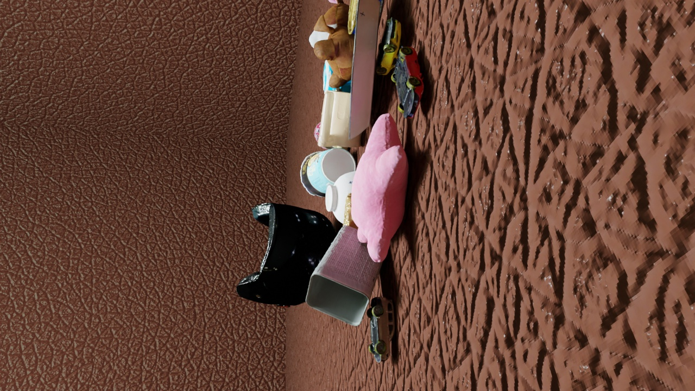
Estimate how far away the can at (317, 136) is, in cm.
123.2
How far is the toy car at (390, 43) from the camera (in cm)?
73.7
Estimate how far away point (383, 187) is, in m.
0.661
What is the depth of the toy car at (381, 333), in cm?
71.3
